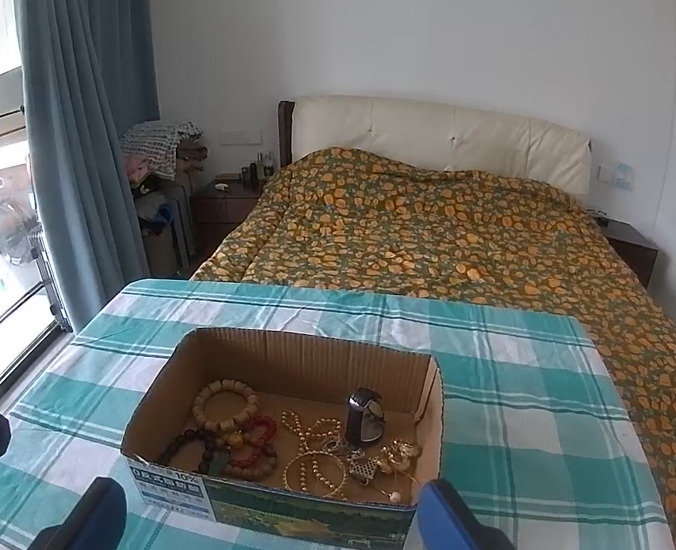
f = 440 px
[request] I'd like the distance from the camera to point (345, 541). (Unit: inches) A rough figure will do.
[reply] Its depth is about 13 in.
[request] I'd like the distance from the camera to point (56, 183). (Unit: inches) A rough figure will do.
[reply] Its depth is about 60 in.
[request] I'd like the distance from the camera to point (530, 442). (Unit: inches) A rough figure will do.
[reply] Its depth is about 19 in.
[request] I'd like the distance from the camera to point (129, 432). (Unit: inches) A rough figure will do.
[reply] Its depth is about 14 in.
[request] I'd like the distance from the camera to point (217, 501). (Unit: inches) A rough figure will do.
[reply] Its depth is about 13 in.
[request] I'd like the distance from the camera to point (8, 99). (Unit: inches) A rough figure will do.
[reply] Its depth is about 77 in.
